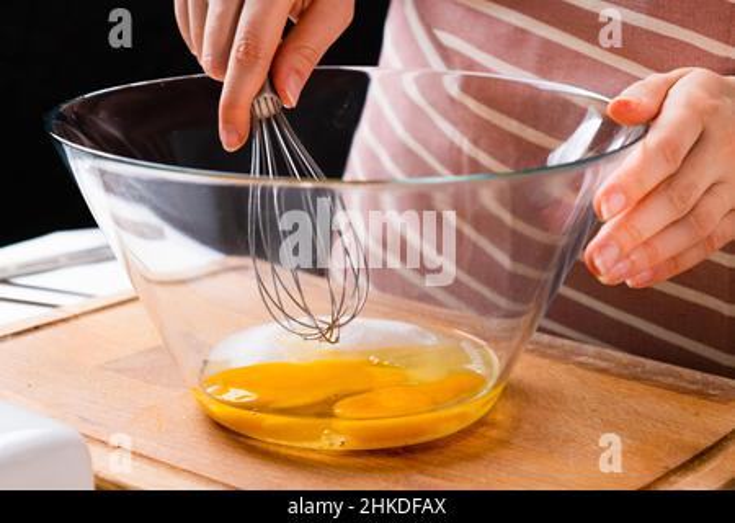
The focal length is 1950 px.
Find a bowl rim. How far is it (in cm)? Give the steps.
Pixel: (338, 183)
Edges: (54, 139), (647, 129)
Apparent span = √((647 - 54)² + (139 - 129)²) = 593 px
Real span ≈ 22.1 cm
Depth = focal length × real span / apparent span = 1950 × 22.1 / 593 = 72.7 cm
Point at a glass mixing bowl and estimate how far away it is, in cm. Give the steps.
Pixel: (373, 226)
Edges: (113, 245), (583, 236)
Apparent span = √((583 - 113)² + (245 - 236)²) = 470 px
Real span ≈ 19.2 cm
Depth = focal length × real span / apparent span = 1950 × 19.2 / 470 = 79.7 cm
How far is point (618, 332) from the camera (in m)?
0.986
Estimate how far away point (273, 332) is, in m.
0.830
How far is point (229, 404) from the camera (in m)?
0.785
